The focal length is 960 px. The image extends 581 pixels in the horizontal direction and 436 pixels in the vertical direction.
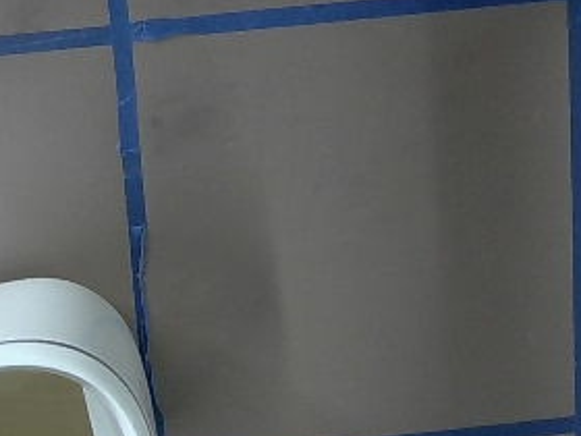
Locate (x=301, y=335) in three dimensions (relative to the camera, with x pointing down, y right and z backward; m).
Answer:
(0.063, 0.006, -0.530)

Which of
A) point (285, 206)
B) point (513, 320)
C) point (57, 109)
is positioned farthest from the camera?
point (513, 320)

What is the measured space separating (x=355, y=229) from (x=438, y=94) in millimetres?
83

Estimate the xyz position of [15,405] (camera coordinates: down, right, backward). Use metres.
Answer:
(0.101, -0.146, -0.506)

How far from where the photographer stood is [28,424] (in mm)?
509

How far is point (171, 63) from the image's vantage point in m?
0.486

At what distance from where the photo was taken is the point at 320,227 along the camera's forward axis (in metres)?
0.519

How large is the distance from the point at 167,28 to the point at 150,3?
1.5cm

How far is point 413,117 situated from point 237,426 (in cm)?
19.3

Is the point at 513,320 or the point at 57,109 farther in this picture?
the point at 513,320

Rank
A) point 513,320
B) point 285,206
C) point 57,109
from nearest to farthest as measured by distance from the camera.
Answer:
point 57,109 → point 285,206 → point 513,320

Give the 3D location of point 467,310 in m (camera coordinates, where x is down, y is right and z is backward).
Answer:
(0.049, 0.095, -0.542)

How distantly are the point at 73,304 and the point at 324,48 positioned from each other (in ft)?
0.598

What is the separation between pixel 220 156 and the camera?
501 mm

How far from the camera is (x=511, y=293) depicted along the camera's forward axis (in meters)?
0.544

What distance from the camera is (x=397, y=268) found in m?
0.531

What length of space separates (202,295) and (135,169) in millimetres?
78

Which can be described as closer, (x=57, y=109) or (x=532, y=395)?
(x=57, y=109)

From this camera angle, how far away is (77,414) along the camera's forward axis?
0.511 metres

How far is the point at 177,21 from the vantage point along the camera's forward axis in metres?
0.481

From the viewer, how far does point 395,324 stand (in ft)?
1.763

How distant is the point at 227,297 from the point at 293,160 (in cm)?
8.2
